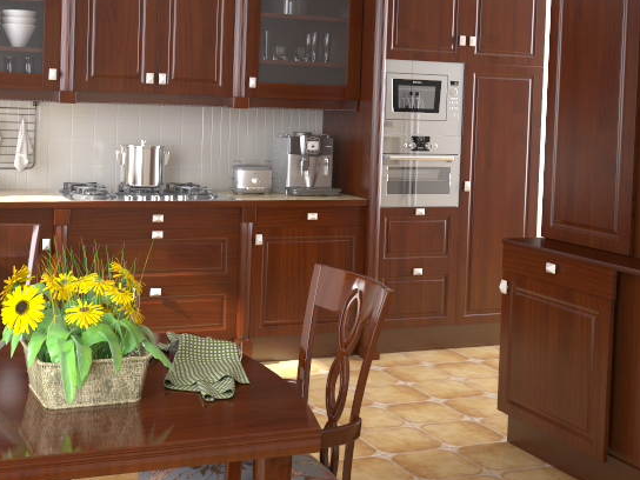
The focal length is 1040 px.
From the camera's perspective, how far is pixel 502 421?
443 cm

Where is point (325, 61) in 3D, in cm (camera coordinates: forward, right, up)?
(526, 3, 91)

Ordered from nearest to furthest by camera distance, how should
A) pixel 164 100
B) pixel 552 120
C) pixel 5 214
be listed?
pixel 552 120
pixel 5 214
pixel 164 100

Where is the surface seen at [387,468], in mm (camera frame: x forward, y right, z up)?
(3814, 239, -809)

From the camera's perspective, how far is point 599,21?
3741 millimetres

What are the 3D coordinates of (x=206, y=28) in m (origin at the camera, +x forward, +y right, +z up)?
(4.97, -0.55, 1.02)

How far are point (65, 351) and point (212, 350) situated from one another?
462 millimetres

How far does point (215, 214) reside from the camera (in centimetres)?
500

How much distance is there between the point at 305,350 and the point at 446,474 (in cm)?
166

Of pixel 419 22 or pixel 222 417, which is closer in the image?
pixel 222 417

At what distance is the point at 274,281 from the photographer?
5175 mm

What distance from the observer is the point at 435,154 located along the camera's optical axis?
18.0 ft

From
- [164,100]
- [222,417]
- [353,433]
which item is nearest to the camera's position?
[222,417]

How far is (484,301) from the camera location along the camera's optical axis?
5708 millimetres

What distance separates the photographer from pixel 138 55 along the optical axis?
15.9 ft

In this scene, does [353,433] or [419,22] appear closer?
[353,433]

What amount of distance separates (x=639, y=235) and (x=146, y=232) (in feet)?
7.45

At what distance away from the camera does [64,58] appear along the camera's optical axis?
15.4 ft

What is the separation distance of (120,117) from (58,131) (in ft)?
1.08

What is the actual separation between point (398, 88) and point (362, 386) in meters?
3.45

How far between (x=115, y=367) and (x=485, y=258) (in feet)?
13.4

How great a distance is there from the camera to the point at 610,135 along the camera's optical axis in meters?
3.72

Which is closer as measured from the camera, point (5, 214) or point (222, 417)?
point (222, 417)
